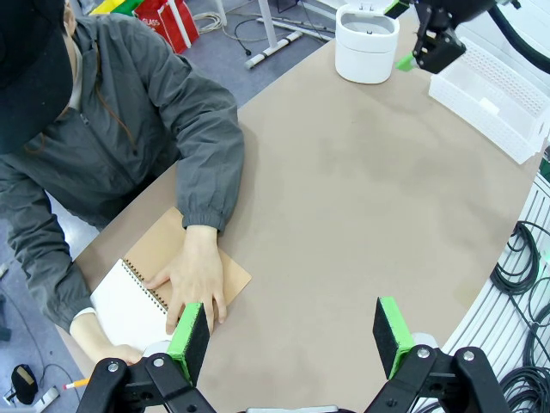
Are the camera and the surface at x=427, y=83 separated by more than 41 centimetres?
A. No
B. Yes
B

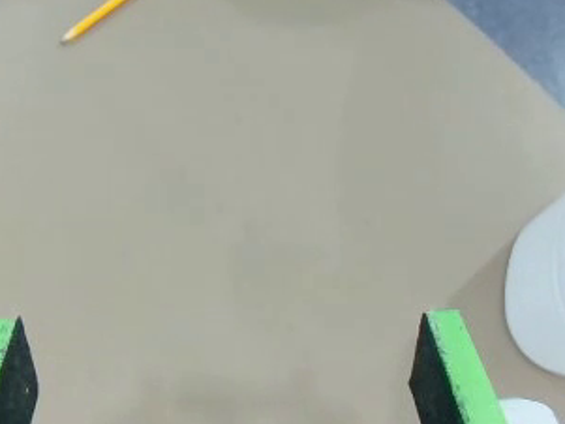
Are the camera and the surface at x=297, y=15 separated by more than 40 centimetres?
A. Yes
B. No
A

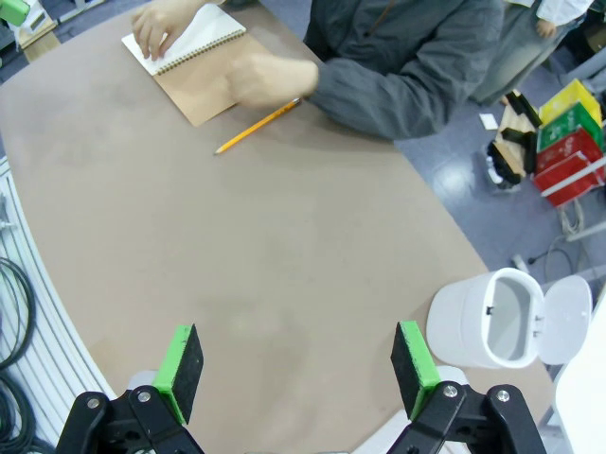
Are the camera and the surface at x=94, y=262 separated by more than 60 centimetres?
A. No
B. Yes
A

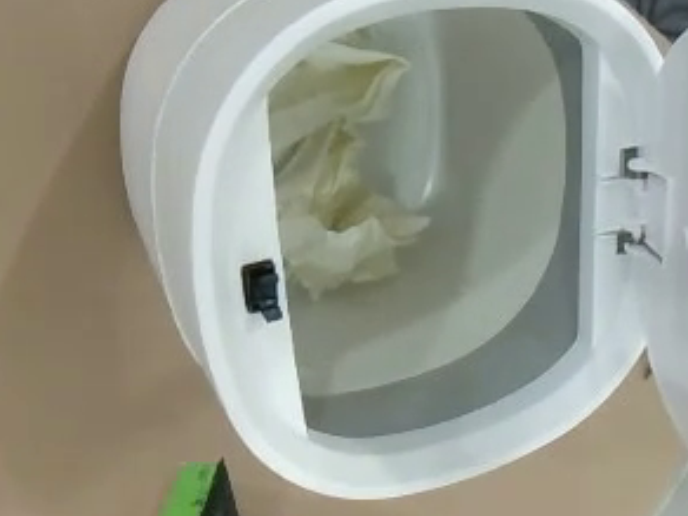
Are the camera and the bin near x=227, y=241 separated by more than 8 centimetres?
A. No
B. Yes
B

